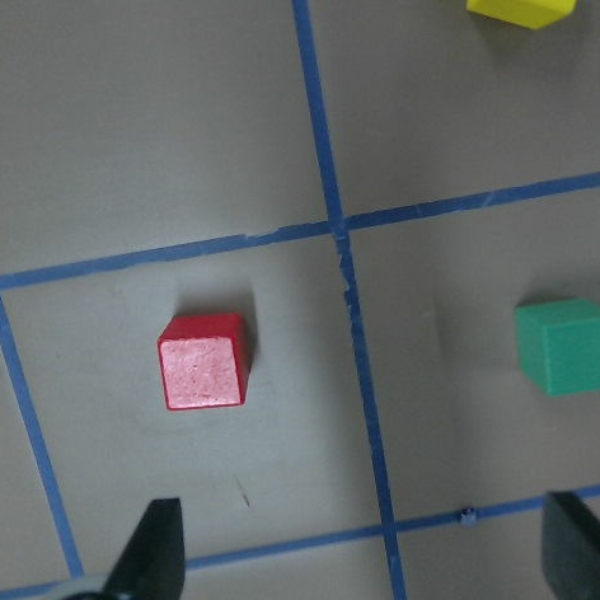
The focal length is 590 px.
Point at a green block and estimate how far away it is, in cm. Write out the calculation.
Position in the image: (570, 355)
Edge pixels: (563, 302), (575, 391)
Apparent span = √((575 - 563)² + (391 - 302)²) = 90 px
Real span ≈ 6.3 cm
Distance from the camera = focal length × real span / apparent span = 590 × 6.3 / 90 = 41.3 cm
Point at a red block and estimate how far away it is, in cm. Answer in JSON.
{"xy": [202, 348], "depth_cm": 36.7}
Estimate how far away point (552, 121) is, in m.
0.395
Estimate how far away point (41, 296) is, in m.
0.407
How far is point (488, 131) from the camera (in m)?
0.394
